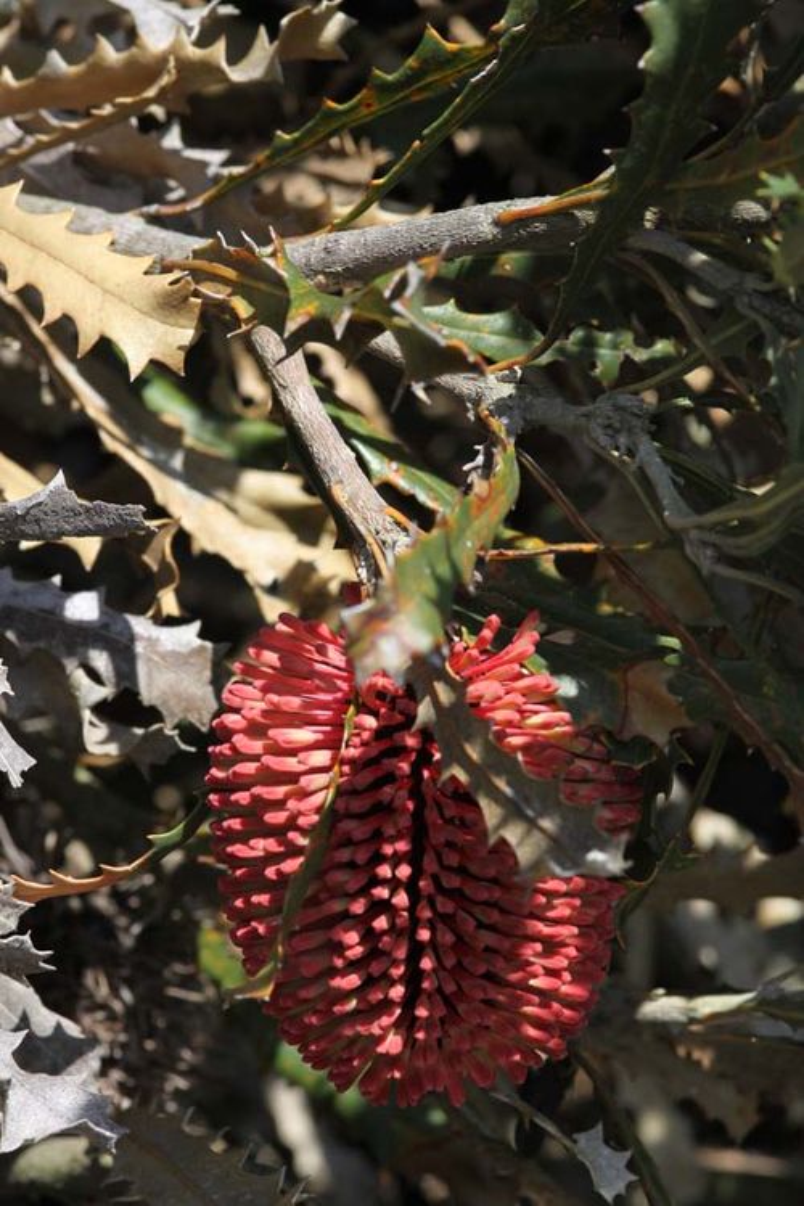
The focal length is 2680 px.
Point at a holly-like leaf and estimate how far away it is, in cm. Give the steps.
Location: (362, 106)
Edge pixels: (163, 209), (491, 42)
Span in pixels = √((491 − 163)² + (209 − 42)²) = 368 px
Real span ≈ 7.8 cm
Distance = focal length × real span ÷ span in pixels = 2680 × 7.8 ÷ 368 = 56.8 cm
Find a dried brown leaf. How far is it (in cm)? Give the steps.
Location: (74, 883)
Edge pixels: (15, 894), (150, 859)
Span in pixels = √((150 − 15)² + (894 − 859)²) = 139 px
Real span ≈ 2.8 cm
Distance = focal length × real span ÷ span in pixels = 2680 × 2.8 ÷ 139 = 54.0 cm
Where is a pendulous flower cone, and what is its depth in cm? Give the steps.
Location: (406, 867)
Edge pixels: (290, 616), (516, 1079)
Span in pixels = √((516 − 290)² + (1079 − 616)²) = 515 px
Real span ≈ 10.0 cm
Distance = focal length × real span ÷ span in pixels = 2680 × 10.0 ÷ 515 = 52.0 cm
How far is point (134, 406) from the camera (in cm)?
65.5
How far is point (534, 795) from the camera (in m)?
0.493
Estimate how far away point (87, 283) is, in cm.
56.7
